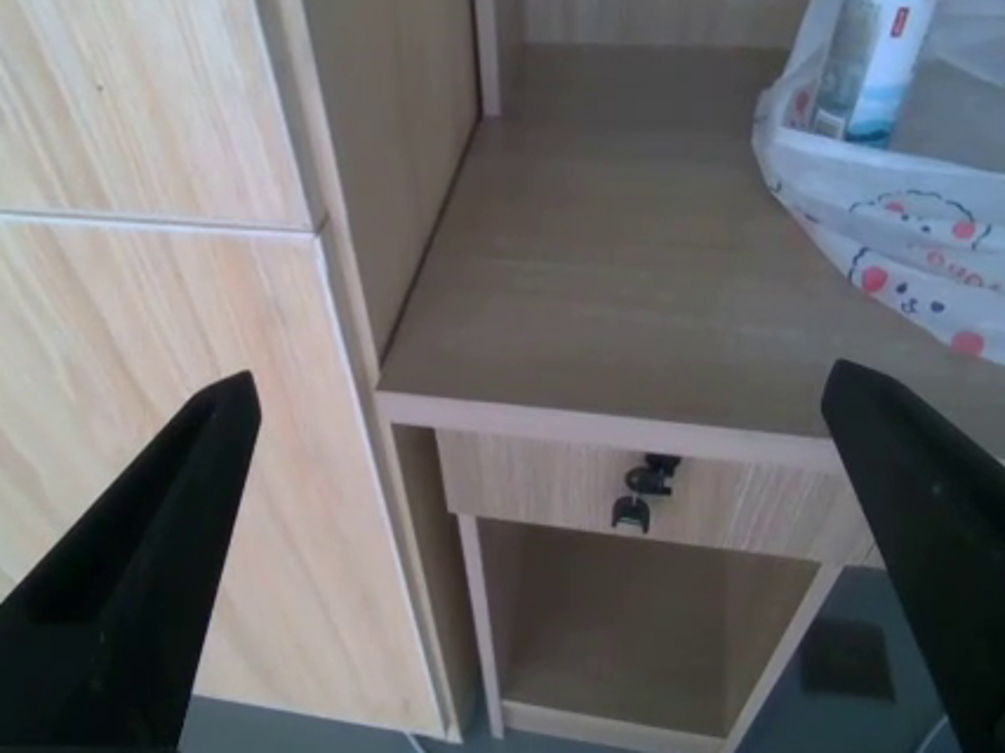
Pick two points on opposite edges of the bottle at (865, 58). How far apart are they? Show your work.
Real size ~ 5.0 cm
Edge pixels: (831, 49), (912, 72)
Apparent size = sqrt((912 - 831)**2 + (72 - 49)**2) = 84 px
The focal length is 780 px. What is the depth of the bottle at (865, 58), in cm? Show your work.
Distance from the camera = focal length * real size / apparent size = 780 * 5.0 / 84 = 46.4 cm
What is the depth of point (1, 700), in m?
0.075
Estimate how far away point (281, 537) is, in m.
0.632
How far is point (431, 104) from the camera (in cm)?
51.9
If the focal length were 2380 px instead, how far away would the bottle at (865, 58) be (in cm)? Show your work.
Distance from the camera = focal length * real size / apparent size = 2380 * 5.0 / 84 = 141.7 cm
